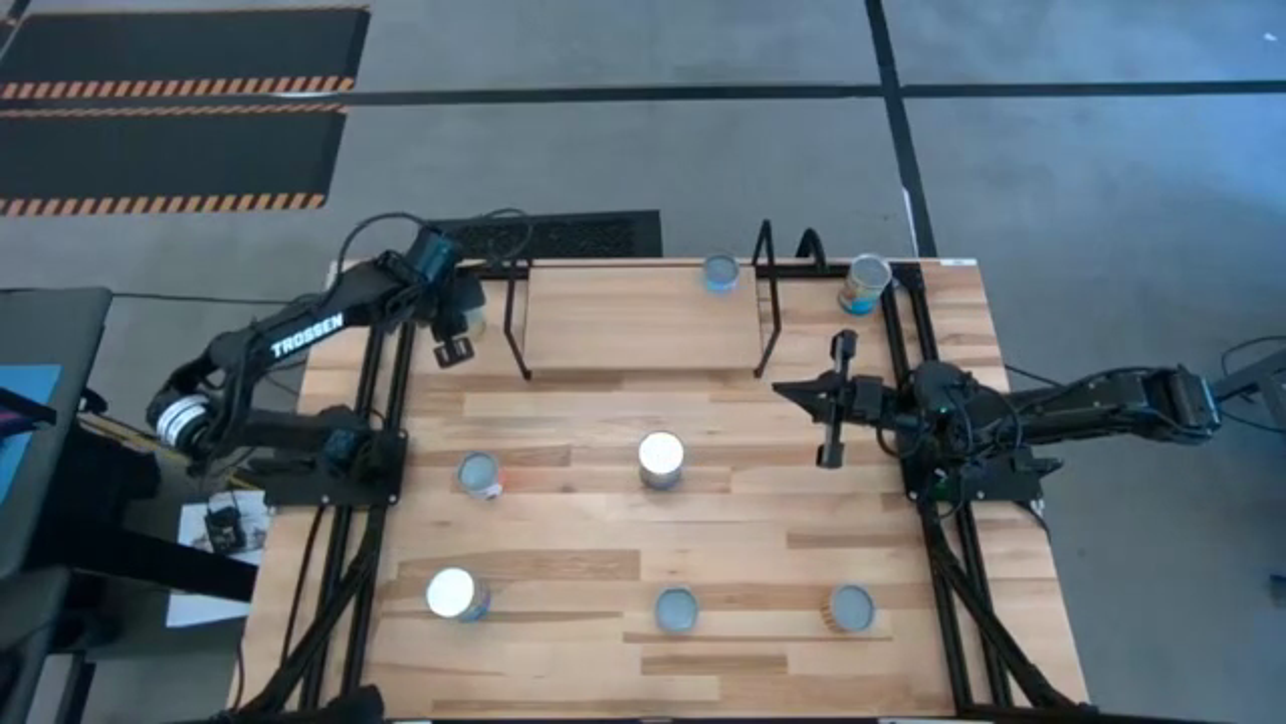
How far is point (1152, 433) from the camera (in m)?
0.761
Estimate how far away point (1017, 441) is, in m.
0.868
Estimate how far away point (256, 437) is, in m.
0.754
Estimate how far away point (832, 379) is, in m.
0.827
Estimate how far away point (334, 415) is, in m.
0.902
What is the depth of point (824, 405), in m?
0.824
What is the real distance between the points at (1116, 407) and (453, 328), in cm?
88.6
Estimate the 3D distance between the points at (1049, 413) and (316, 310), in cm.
88.9
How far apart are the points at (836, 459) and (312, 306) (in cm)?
66.2
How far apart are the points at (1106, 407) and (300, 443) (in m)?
0.995
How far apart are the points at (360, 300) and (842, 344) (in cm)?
60.8
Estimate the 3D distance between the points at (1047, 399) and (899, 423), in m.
0.176
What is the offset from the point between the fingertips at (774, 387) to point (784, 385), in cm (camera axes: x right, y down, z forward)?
1.2, -0.3, -0.7
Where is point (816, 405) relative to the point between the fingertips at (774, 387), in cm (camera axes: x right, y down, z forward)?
5.1, 2.3, -2.0
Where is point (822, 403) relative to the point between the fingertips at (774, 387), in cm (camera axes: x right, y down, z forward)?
5.7, 2.0, -2.5
